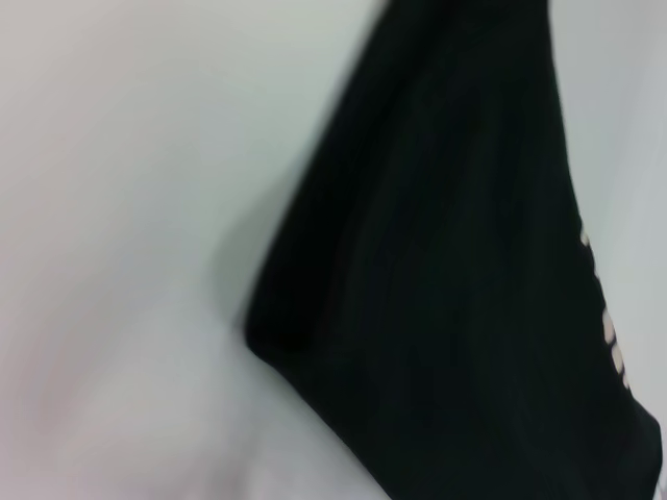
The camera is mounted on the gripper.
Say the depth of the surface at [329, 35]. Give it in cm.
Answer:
21.5 cm
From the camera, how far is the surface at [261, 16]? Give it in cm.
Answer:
18.8 cm
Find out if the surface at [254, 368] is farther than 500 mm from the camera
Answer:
No
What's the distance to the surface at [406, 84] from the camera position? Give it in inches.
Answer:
9.5 in
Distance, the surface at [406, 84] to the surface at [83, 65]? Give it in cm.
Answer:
13.3 cm
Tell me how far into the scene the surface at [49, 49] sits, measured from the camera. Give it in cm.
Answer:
13.5 cm
